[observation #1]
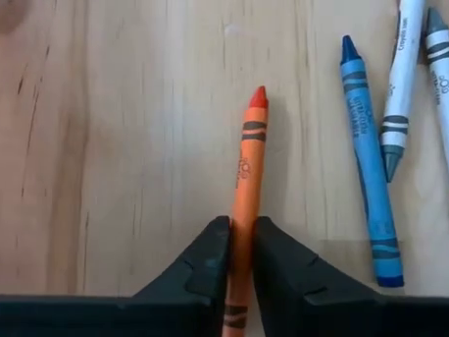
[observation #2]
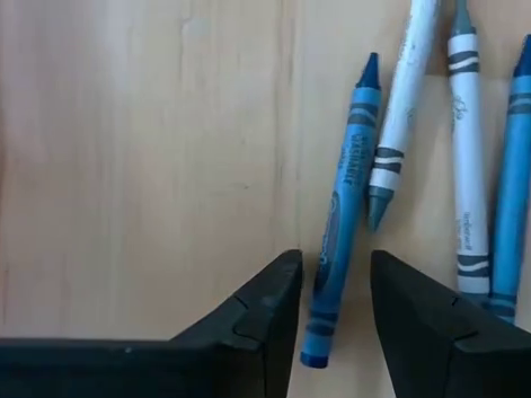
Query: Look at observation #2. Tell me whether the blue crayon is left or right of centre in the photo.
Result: right
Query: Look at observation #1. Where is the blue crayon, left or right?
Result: right
